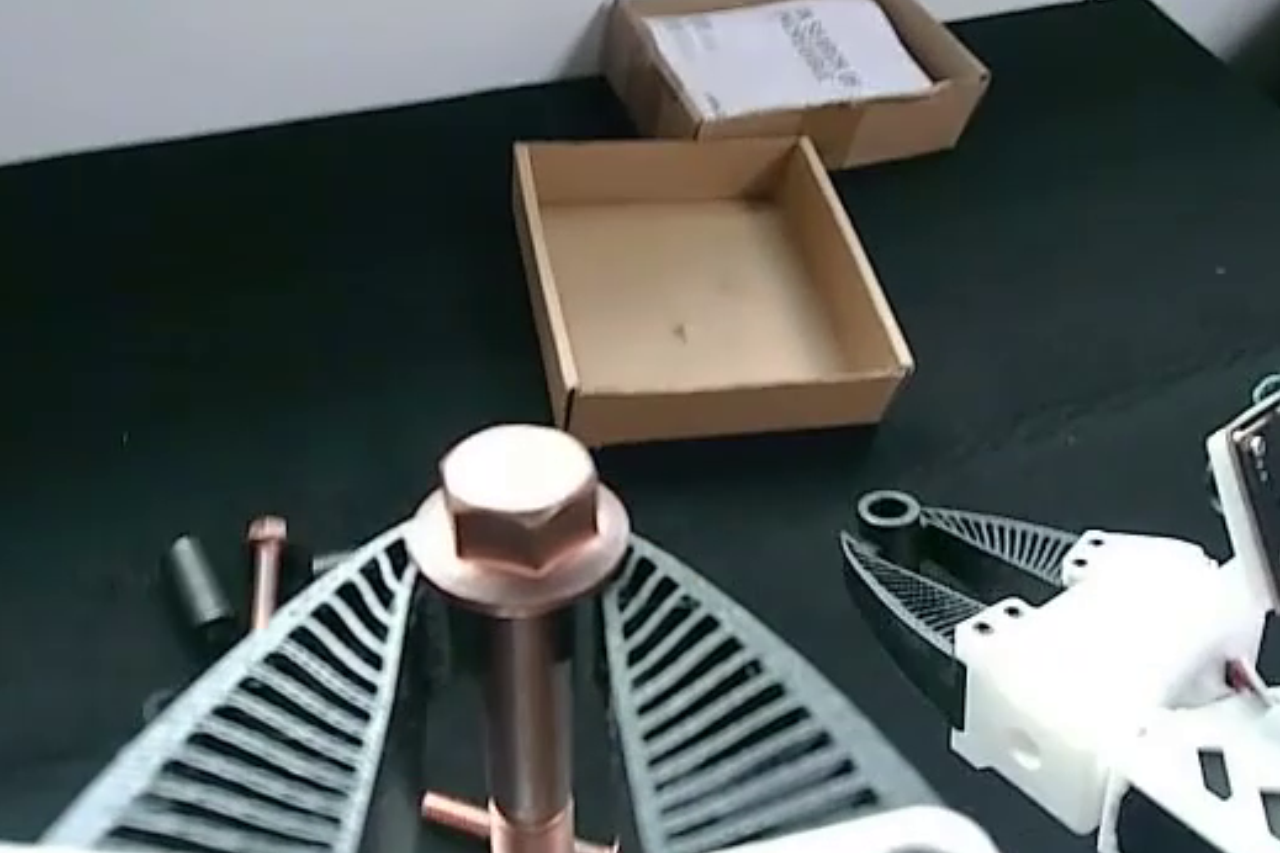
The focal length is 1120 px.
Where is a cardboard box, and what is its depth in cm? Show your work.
Location: (709, 299)
Edge pixels: (530, 297), (872, 269)
Apparent size = sqrt((872 - 530)^2 + (297 - 269)^2) = 343 px
Actual size: about 16.4 cm
Depth = focal length * actual size / apparent size = 1120 * 16.4 / 343 = 53.6 cm
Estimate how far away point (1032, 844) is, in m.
0.411
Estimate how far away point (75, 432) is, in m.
0.438
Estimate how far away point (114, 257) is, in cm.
49.6
